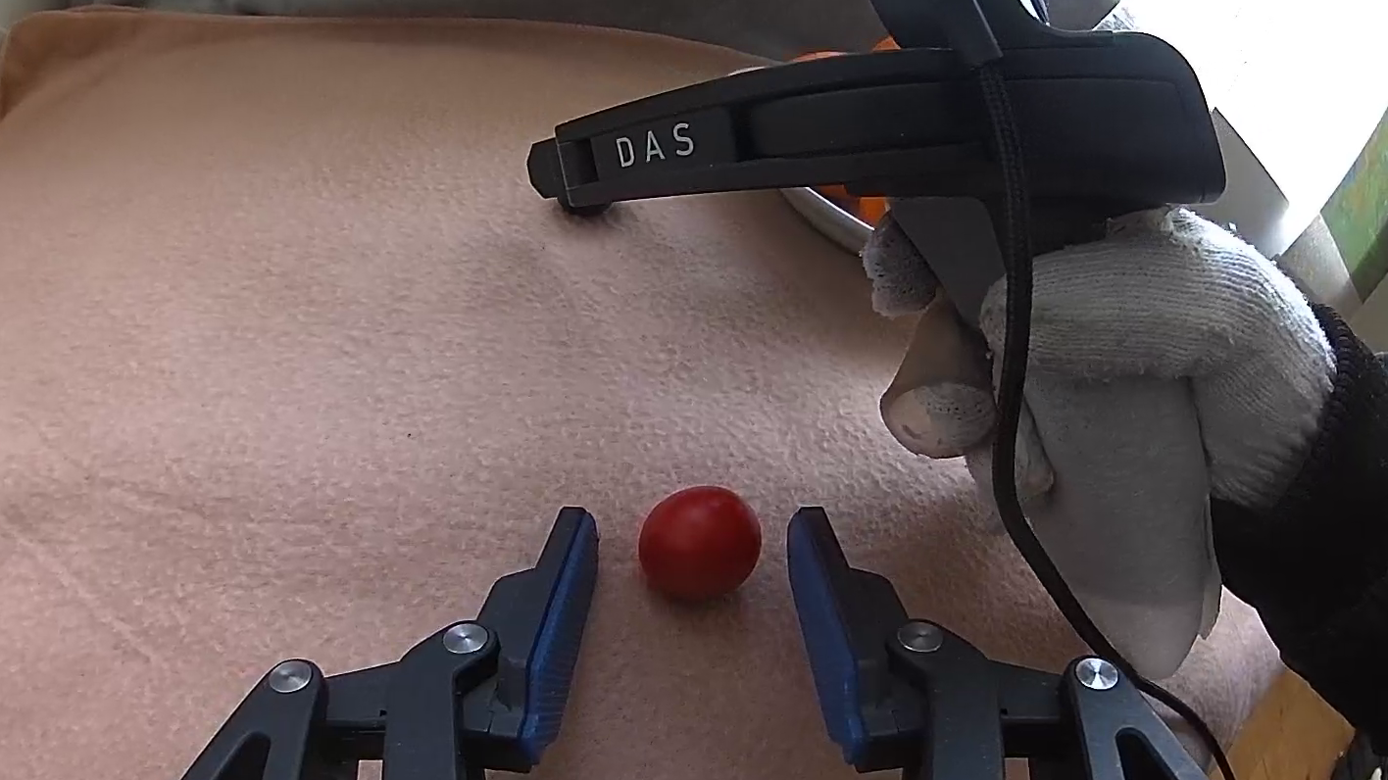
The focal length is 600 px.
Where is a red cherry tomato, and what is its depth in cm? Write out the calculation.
Pixel: (702, 532)
Opposite edges: (638, 543), (761, 543)
Apparent span = 761 − 638 = 123 px
Real span ≈ 2.5 cm
Depth = focal length × real span ÷ apparent span = 600 × 2.5 ÷ 123 = 12.2 cm
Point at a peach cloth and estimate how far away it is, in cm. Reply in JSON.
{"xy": [272, 365], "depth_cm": 12.9}
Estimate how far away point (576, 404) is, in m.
0.15
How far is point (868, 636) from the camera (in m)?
0.08
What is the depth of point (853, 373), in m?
0.19
